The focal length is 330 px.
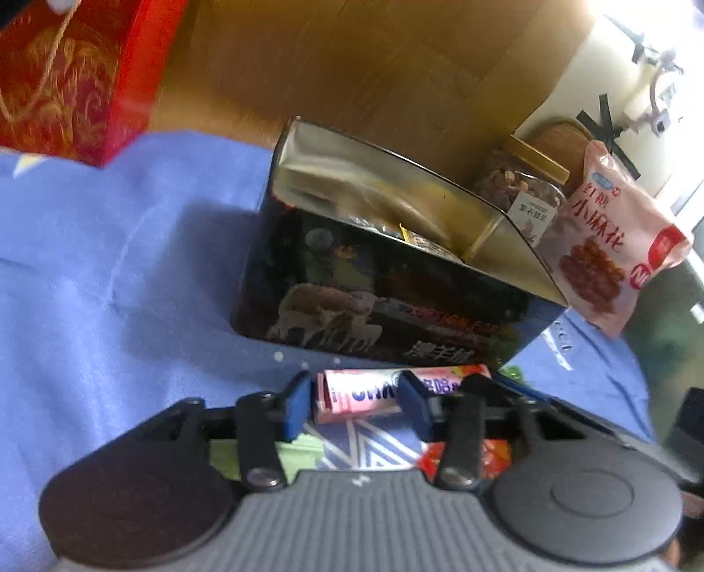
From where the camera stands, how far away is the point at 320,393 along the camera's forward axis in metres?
0.142

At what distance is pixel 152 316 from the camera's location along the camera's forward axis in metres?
0.145

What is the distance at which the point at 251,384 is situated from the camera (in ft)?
0.500

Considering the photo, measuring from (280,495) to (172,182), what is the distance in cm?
23.9

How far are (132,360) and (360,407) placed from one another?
110 mm

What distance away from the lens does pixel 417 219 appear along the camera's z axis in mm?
289

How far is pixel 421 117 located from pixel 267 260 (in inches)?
12.03

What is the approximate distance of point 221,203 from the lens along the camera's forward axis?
222mm

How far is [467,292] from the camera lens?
0.164 m

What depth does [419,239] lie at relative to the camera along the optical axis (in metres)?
0.301

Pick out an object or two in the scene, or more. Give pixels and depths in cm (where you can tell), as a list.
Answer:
- long pink candy pack (365, 391): 14.8 cm
- yellow-edged snack packet (422, 239)
- open black tin box (387, 290): 15.6 cm
- big pink snack bag (611, 241): 36.1 cm

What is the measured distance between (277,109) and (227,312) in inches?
10.05

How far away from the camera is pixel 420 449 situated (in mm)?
173

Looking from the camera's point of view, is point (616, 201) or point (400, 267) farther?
point (616, 201)

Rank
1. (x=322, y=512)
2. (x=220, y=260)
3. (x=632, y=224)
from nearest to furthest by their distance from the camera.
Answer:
(x=322, y=512)
(x=220, y=260)
(x=632, y=224)

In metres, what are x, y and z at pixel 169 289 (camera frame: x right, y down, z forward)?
(-0.105, -0.007, 0.158)

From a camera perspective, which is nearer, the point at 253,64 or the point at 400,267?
the point at 400,267

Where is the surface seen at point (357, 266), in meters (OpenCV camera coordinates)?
(-0.001, -0.016, 0.142)
